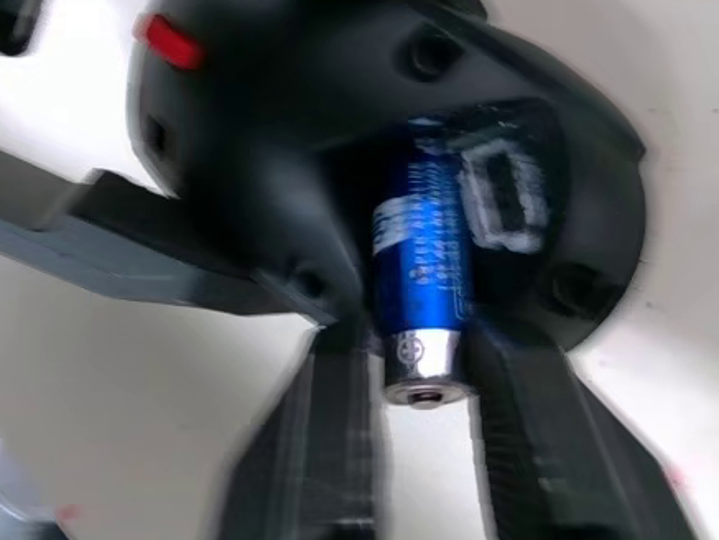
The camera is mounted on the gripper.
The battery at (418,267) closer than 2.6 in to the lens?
nope
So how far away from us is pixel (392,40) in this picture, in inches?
That's 3.8 in.
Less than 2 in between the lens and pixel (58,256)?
nope
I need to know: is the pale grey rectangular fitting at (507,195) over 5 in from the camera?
nope
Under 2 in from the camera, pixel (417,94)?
nope
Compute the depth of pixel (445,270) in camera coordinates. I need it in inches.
3.8 in, roughly.
